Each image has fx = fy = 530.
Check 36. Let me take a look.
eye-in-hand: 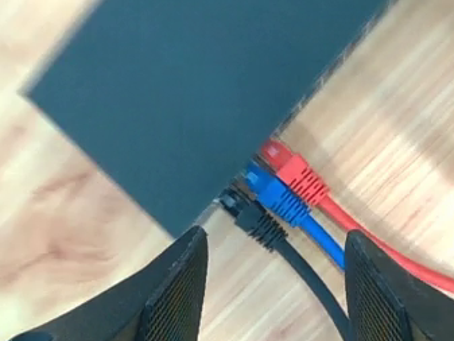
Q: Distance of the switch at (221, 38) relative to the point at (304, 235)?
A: 9.6 cm
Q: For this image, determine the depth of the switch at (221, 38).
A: 22.4 cm
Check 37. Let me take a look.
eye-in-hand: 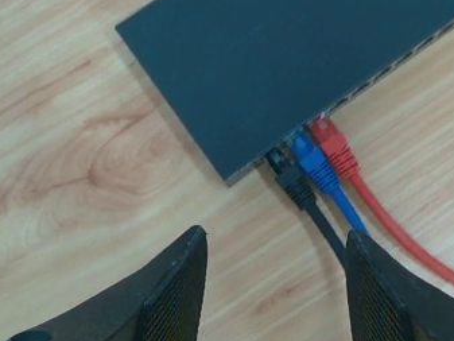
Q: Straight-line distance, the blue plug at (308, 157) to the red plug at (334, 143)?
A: 1.5 cm
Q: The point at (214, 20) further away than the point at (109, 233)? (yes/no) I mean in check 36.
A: No
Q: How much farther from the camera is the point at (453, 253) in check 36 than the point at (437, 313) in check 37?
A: 13.9 cm
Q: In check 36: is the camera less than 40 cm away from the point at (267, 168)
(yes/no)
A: Yes
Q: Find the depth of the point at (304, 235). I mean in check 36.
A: 24.2 cm
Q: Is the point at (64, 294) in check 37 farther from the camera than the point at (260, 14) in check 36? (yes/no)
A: Yes
